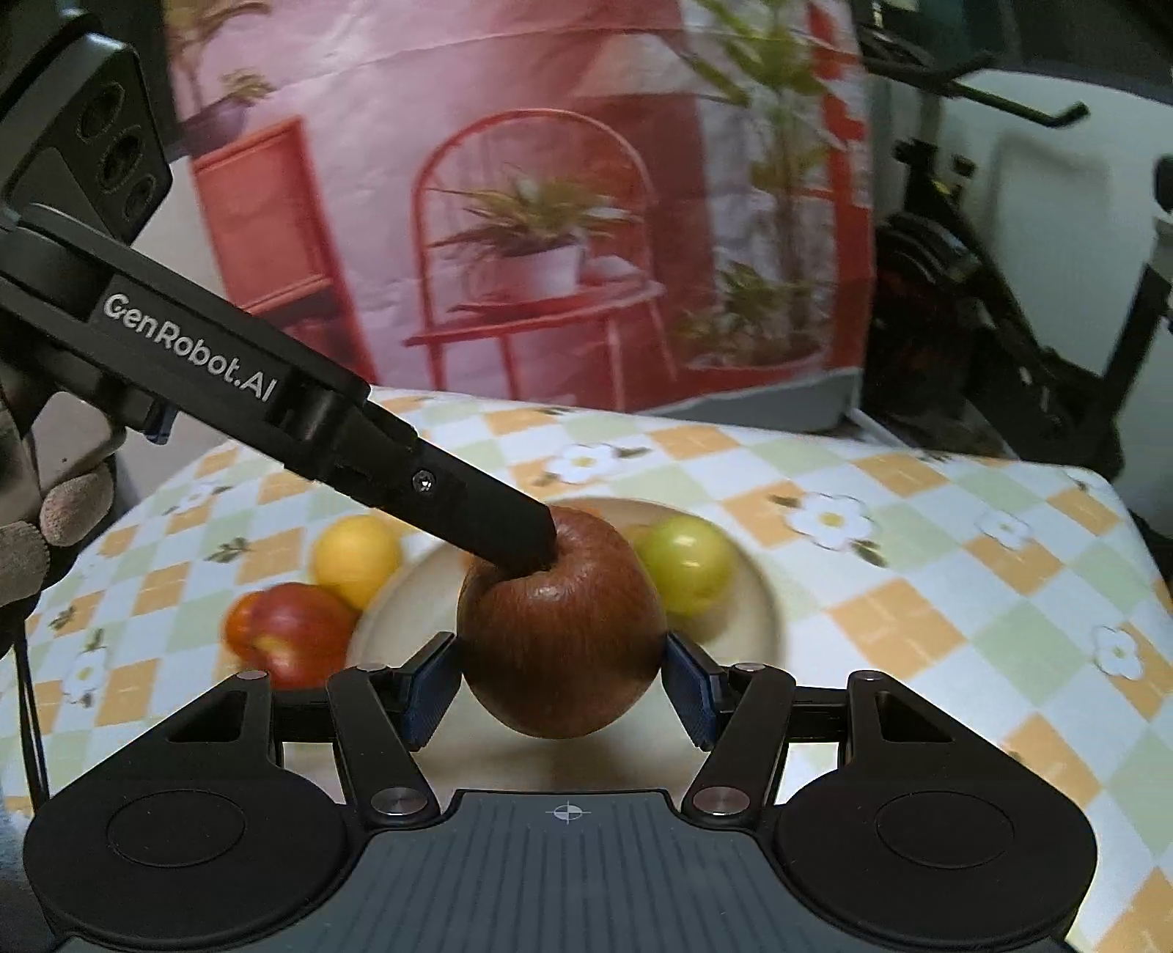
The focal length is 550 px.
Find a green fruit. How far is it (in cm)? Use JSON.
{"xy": [686, 557], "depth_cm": 23.3}
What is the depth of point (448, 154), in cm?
71.4
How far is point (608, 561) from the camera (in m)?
0.125
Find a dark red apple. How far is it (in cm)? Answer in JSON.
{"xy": [559, 646], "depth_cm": 11.6}
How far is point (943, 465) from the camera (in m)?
0.329
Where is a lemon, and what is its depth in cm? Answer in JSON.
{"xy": [356, 557], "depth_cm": 27.1}
